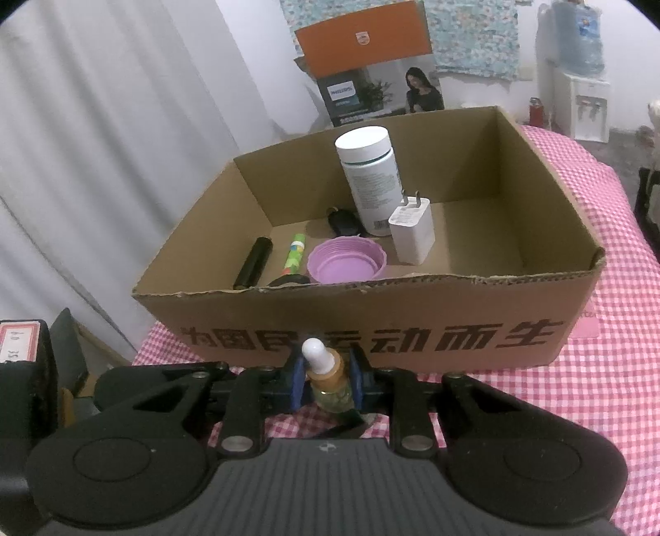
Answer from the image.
[request] After rotating this photo by 360 degrees, is the green tube to the right or left of the white charger plug?
[reply] left
[request] In a depth visualization where nearer surfaces are drawn brighter, which would appear darker, the green tube or the orange collar?
[reply] the green tube
[request] Rebuilding this photo as paper cutout layers, should the orange collar be placed in front of the black cylinder located at [254, 268]?
[reply] yes
[request] To push the black cylinder located at [254, 268] away from the tall white jar, should I put my hand on the left or right side of the black cylinder located at [254, 268], as seen from the camera?
[reply] right
[request] Suppose I flip the picture like a mirror. Where does the white charger plug land relative to the black cylinder located at [254, 268]: right or left?
[reply] left
